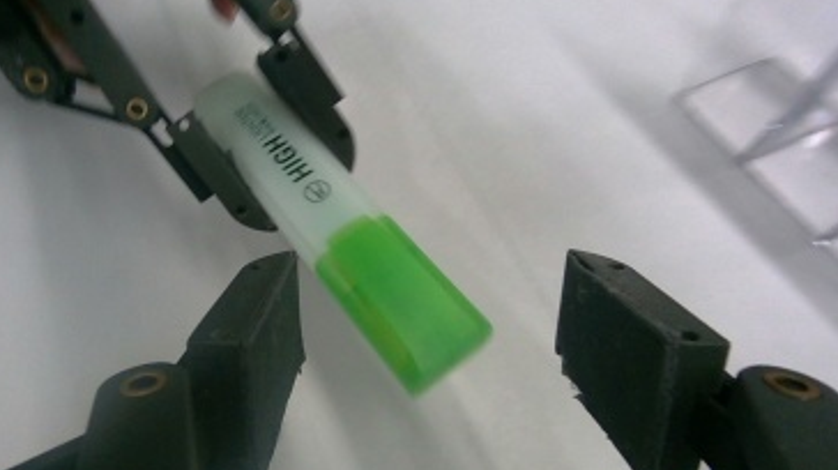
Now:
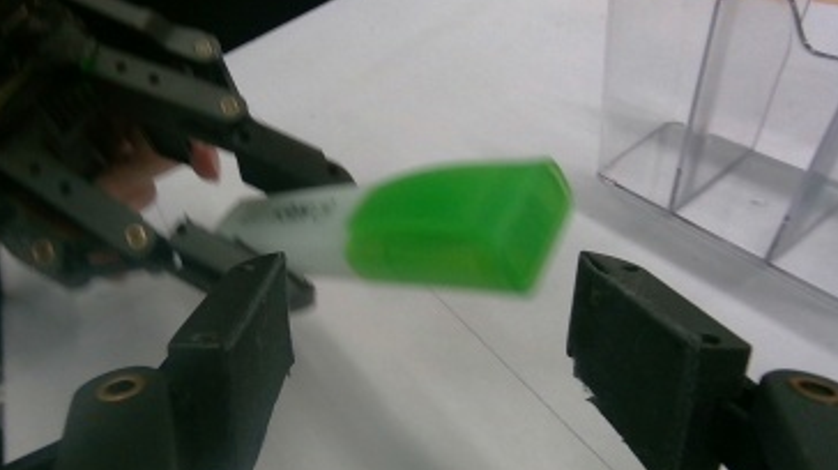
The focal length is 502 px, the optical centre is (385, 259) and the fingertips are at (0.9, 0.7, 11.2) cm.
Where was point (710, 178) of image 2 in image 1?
[798, 134]
